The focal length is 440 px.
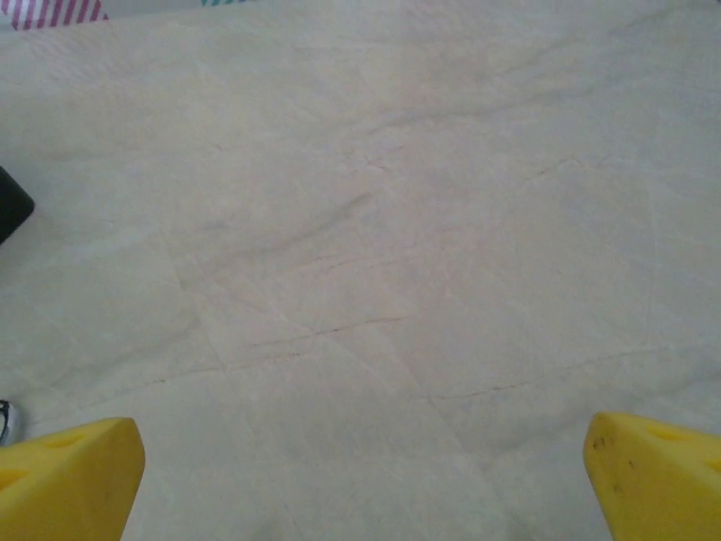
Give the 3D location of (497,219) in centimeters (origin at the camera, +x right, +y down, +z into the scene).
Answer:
(6.3, -2.4, 19.7)

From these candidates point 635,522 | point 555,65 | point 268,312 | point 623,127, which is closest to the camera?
point 635,522

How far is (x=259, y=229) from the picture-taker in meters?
0.21

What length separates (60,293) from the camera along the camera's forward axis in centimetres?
19.6

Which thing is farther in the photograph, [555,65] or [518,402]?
[555,65]

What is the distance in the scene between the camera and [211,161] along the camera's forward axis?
0.791 ft

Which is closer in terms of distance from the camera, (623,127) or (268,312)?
(268,312)

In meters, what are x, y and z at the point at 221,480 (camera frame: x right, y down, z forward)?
(-0.043, 0.067, 0.142)

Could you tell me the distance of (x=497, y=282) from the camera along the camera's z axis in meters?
0.18

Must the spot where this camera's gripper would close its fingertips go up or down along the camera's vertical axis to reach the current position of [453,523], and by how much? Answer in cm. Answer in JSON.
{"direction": "down", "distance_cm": 3.8}

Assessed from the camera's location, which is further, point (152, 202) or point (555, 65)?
point (555, 65)

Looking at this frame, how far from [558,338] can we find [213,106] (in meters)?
0.24

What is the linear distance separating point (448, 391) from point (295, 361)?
5.6cm

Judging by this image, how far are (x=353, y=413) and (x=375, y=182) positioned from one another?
0.12m

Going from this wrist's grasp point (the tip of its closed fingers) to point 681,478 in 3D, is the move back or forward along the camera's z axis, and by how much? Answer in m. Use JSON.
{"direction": "back", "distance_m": 0.026}

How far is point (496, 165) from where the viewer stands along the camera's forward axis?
0.715 feet

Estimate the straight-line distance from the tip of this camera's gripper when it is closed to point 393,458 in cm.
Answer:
5.5

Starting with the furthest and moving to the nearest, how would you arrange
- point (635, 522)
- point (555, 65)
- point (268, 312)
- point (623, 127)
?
point (555, 65)
point (623, 127)
point (268, 312)
point (635, 522)

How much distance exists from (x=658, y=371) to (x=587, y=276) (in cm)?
4.2

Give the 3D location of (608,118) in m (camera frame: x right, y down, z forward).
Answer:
(0.134, -0.081, 0.231)

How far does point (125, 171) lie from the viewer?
0.24 m

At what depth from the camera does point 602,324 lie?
0.16 meters

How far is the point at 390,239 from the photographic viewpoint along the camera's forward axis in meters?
0.20

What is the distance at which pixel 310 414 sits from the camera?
0.499 feet

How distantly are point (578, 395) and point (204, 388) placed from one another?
0.13 metres

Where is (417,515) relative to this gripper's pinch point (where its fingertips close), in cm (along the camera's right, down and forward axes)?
(1.7, 3.7, 3.8)

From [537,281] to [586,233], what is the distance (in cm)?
3.5
